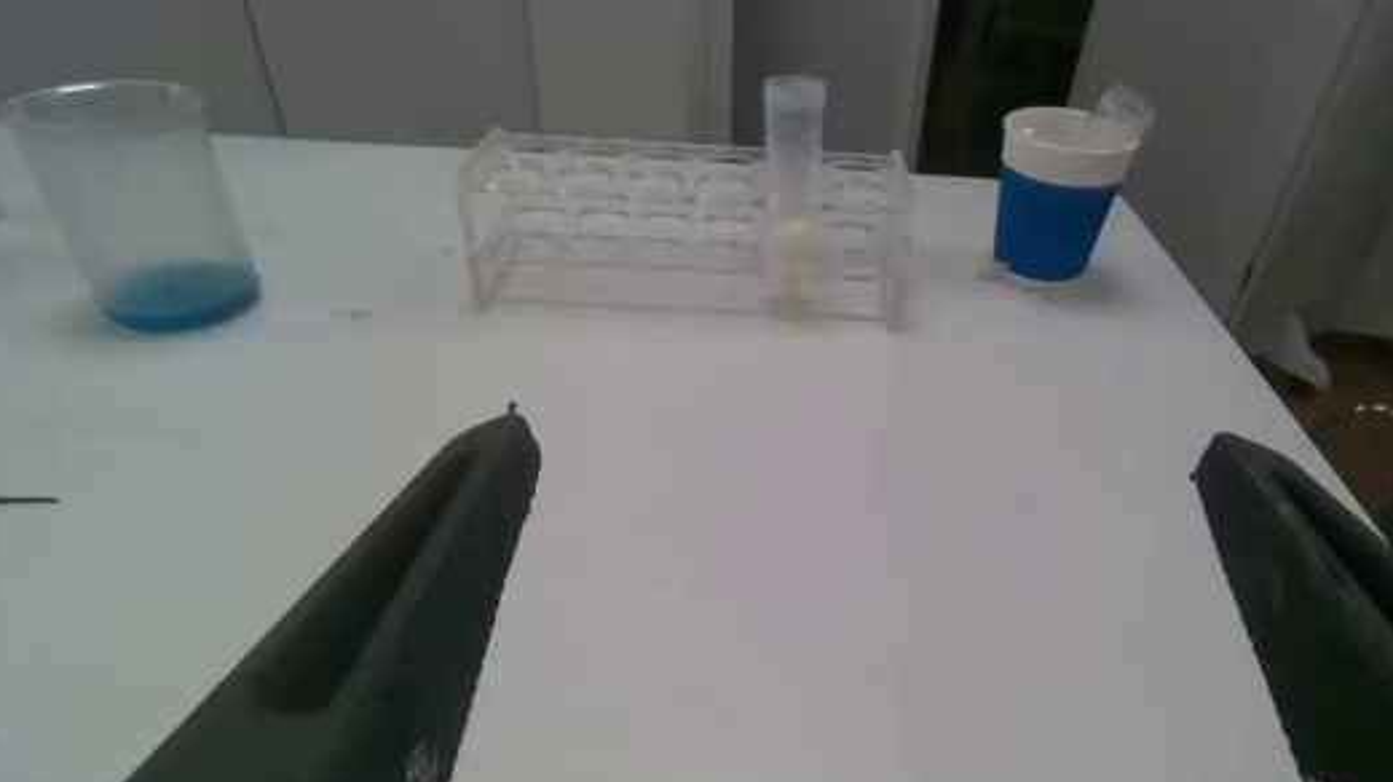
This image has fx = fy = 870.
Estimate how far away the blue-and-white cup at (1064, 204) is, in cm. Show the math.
Physical size ≈ 9.9 cm
Edge pixels: (1057, 279), (1075, 112)
Size in pixels = √((1075 - 1057)² + (279 - 112)²) = 168 px
Distance = focal length × physical size / size in pixels = 870 × 9.9 / 168 = 51.3 cm
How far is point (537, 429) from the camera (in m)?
0.40
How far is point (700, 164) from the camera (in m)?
0.50
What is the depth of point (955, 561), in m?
0.35
